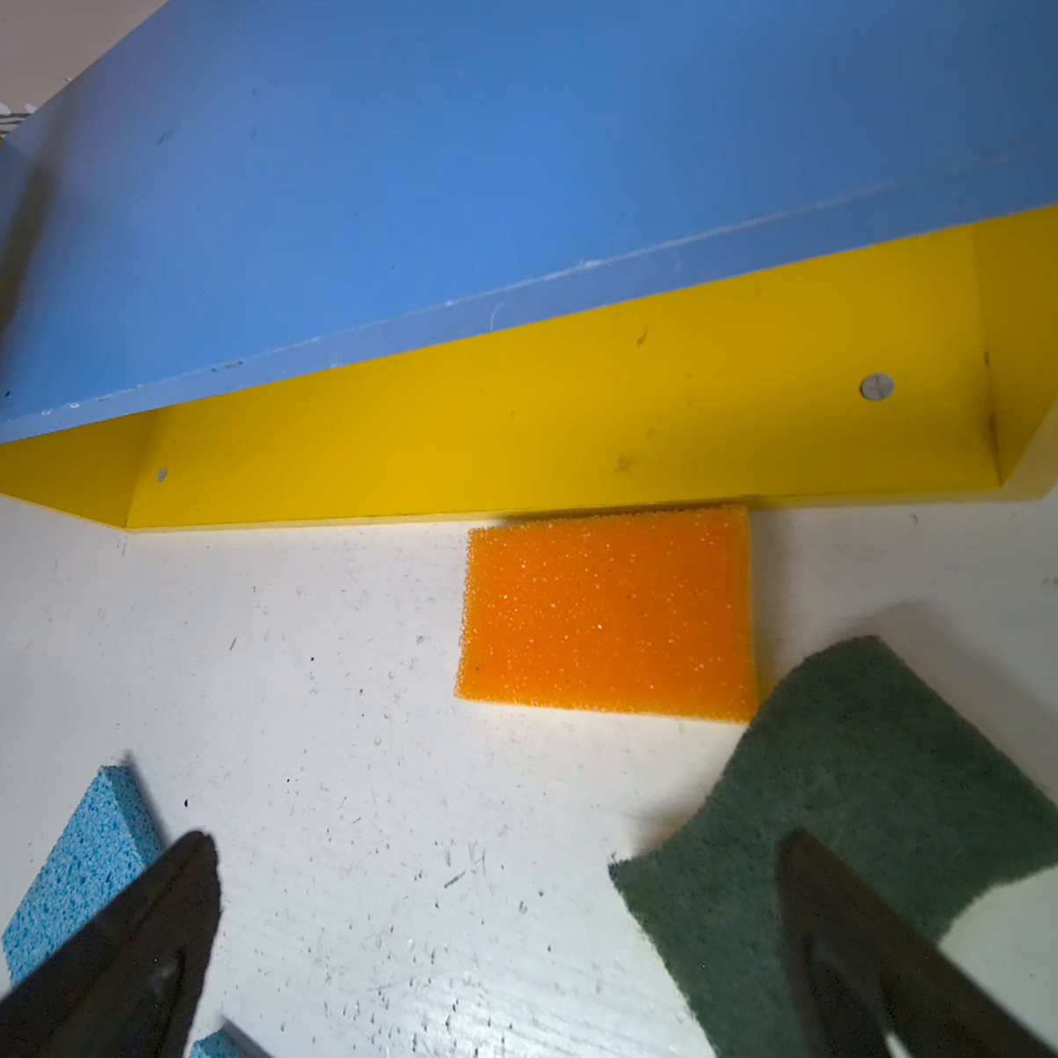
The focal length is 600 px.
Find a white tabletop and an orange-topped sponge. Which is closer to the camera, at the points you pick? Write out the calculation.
White tabletop: at (339, 733), depth ~ 29.5 cm
Orange-topped sponge: at (607, 614), depth ~ 22.2 cm
Comparison: 22.2 < 29.5
Answer: orange-topped sponge
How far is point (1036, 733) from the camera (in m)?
0.169
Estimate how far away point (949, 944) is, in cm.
16.7
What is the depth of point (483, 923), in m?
0.234
